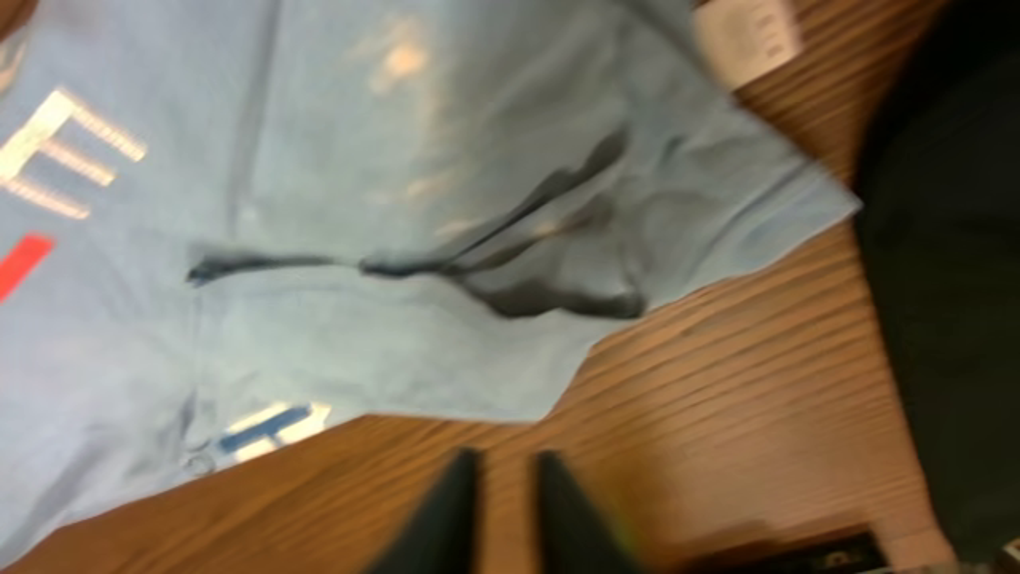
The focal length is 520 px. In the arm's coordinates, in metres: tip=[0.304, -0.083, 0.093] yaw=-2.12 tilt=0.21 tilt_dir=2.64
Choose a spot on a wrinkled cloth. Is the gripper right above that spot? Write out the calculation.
Wrinkled cloth: pixel (443, 177)
Going straight down, the gripper lands at: (503, 225)
Offset right in the image ≈ -0.018 m
Offset up in the image ≈ 0.017 m
Image right, in the arm's axes = (cos(yaw), sin(yaw)) = (cos(-2.12), sin(-2.12)) = (-0.522, -0.853)
Image up, in the arm's axes = (-sin(yaw), cos(yaw)) = (0.853, -0.522)
Move = offset right * image right + offset up * image up = -0.018 * (-0.522, -0.853) + 0.017 * (0.853, -0.522) = (0.024, 0.006) m
New position = tip + move = (0.304, -0.083) + (0.024, 0.006) = (0.328, -0.077) m
Length of the move = sqrt(0.024^2 + 0.006^2) = 0.025 m
Lined up (within 0.02 m)? 0.025 >= 0.02, so no
